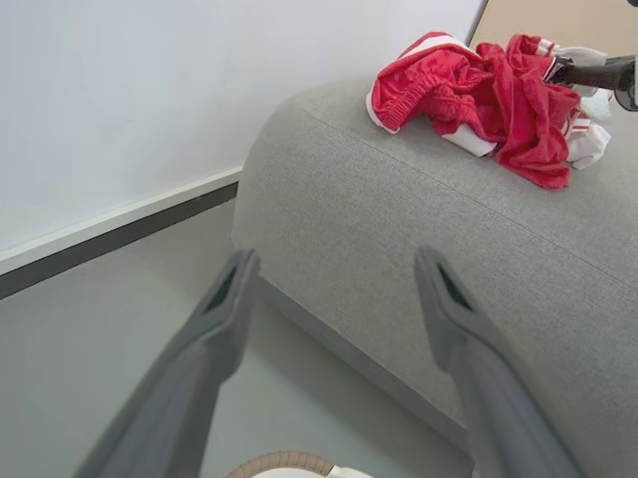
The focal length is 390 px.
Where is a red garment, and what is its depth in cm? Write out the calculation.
Position in the image: (482, 89)
Edges: (397, 59), (566, 121)
Apparent size = √((566 - 397)² + (121 - 59)²) = 180 px
Real size ≈ 17.7 cm
Distance = focal length · real size / apparent size = 390 · 17.7 / 180 = 38.4 cm
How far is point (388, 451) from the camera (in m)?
0.480
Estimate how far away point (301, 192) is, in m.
0.422
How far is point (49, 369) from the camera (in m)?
0.445
